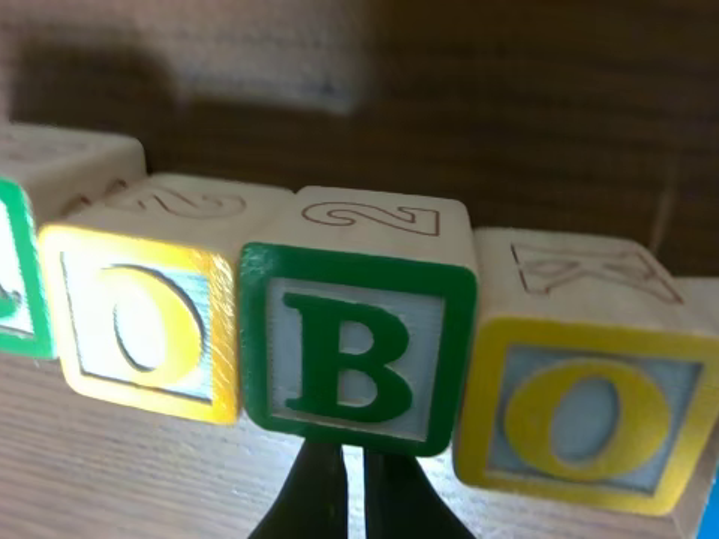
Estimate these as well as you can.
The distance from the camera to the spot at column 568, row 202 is 3.2 inches.
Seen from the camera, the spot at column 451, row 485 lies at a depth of 4.4 inches.
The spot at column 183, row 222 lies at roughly 2.7 inches from the camera.
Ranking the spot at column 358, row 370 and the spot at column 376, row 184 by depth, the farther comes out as the spot at column 376, row 184.
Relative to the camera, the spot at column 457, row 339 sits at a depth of 2.4 inches.
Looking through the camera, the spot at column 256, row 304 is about 2.5 inches away.
